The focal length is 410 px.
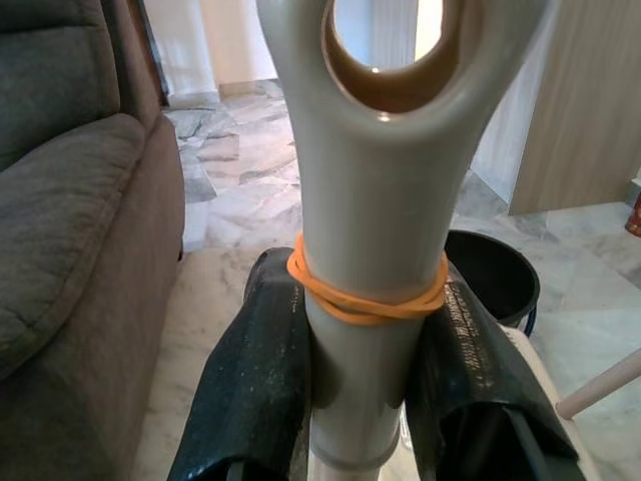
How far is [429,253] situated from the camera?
0.198 feet

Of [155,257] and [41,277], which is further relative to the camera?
[155,257]

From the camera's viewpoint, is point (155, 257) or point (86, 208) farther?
point (155, 257)

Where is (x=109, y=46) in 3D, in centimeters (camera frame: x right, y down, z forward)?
(-48.2, -43.3, 91.5)

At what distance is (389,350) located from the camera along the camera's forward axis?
0.07 metres

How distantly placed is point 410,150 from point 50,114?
1026 millimetres

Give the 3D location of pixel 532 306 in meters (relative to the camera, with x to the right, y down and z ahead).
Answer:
(0.393, 0.127, 0.762)

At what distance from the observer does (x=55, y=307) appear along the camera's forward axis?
49.8 centimetres

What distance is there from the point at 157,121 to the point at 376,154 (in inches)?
45.97

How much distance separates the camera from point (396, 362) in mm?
69

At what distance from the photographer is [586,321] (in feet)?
3.41

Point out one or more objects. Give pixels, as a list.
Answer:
- broom handle (376, 229)

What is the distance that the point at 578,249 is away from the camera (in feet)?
4.24

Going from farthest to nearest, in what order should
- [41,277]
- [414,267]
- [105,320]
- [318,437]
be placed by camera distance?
[105,320] > [41,277] > [318,437] > [414,267]

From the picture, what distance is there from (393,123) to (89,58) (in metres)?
1.03

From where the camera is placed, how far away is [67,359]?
0.52m

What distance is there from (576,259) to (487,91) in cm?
140.8

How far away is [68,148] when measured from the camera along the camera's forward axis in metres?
0.82
